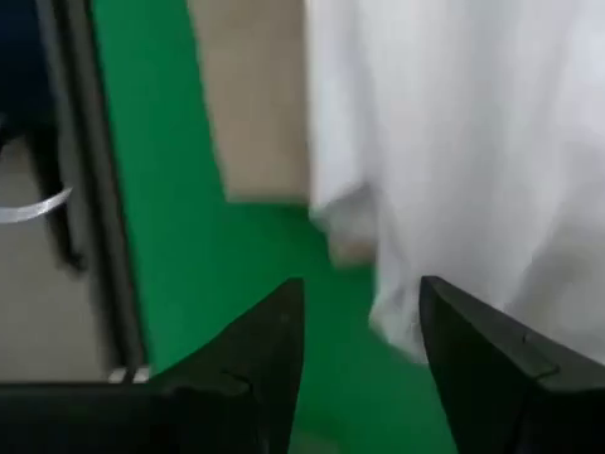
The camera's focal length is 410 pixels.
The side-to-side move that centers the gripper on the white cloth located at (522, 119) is 0.051m to the right.
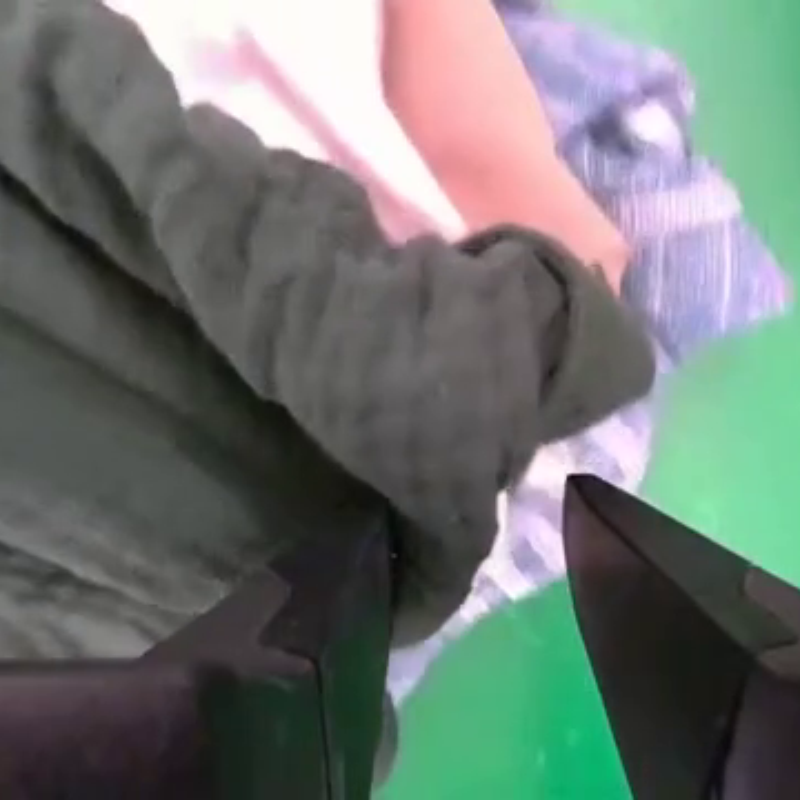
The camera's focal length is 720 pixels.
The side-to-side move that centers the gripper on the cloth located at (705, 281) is 0.054m to the right.
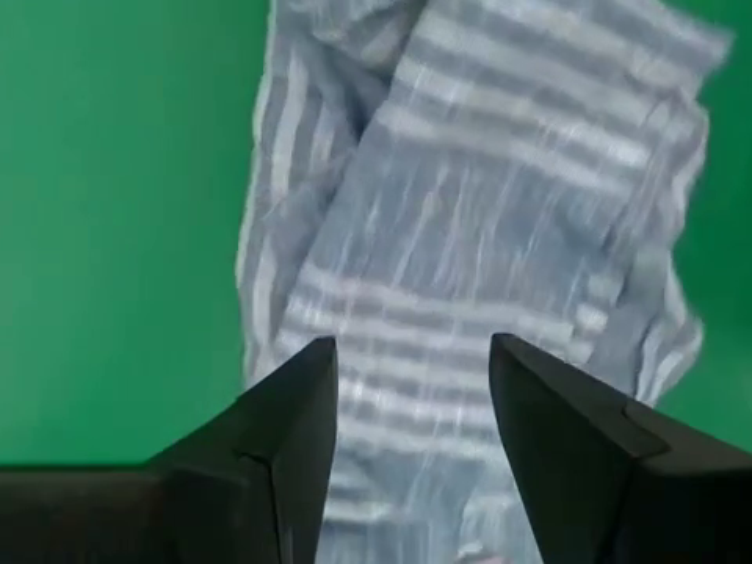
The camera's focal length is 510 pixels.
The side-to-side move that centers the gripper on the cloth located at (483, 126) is 0.037m to the right.
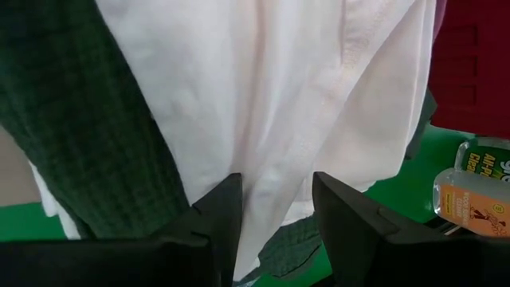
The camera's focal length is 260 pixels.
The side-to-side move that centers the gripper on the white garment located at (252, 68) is 0.011m to the left.
